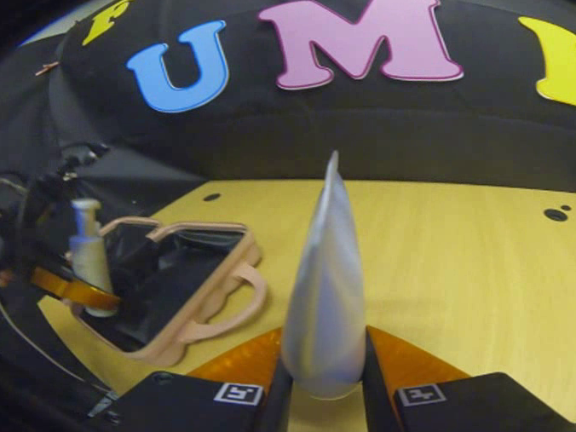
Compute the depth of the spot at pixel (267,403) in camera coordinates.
64 millimetres
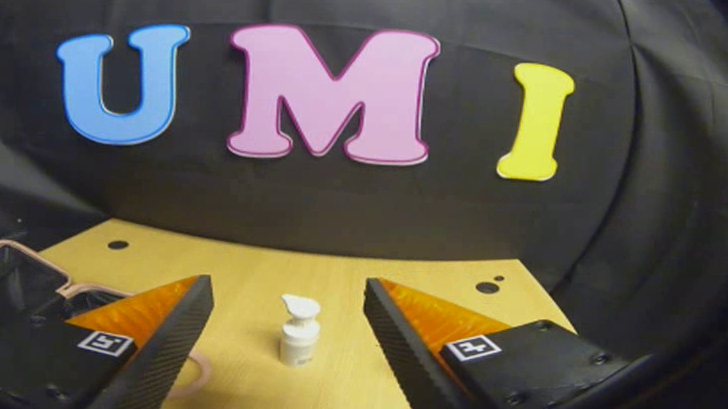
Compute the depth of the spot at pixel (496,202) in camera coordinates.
658 millimetres
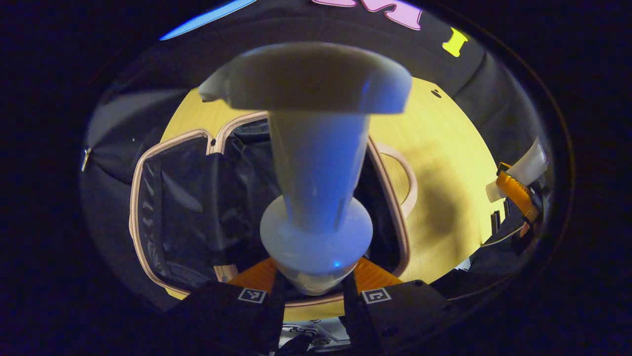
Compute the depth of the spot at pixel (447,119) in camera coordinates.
379 millimetres
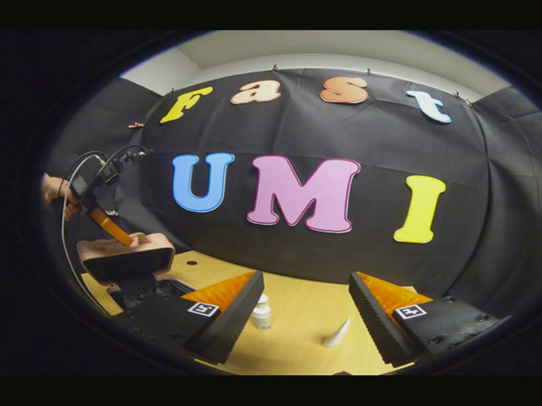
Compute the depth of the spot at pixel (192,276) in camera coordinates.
643 millimetres
